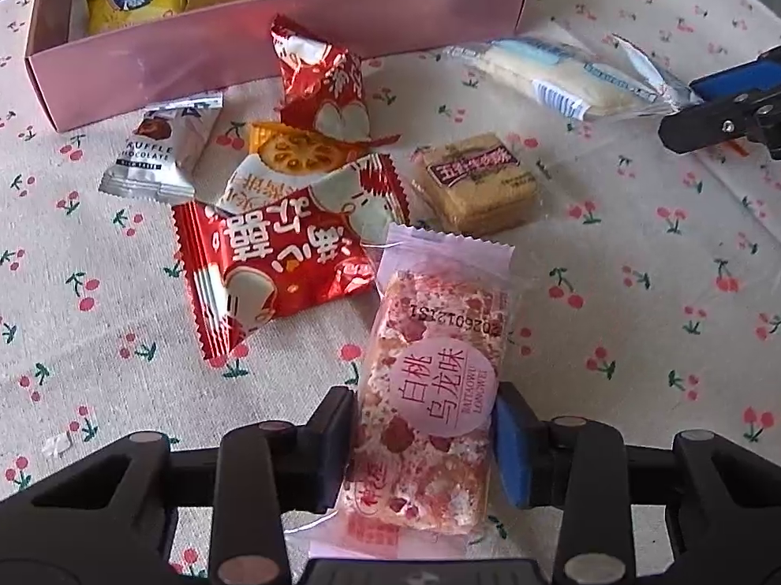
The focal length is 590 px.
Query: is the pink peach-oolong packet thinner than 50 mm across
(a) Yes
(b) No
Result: a
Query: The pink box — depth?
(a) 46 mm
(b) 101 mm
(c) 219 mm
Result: c
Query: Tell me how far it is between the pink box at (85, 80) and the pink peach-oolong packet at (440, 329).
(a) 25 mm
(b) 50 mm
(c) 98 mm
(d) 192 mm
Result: d
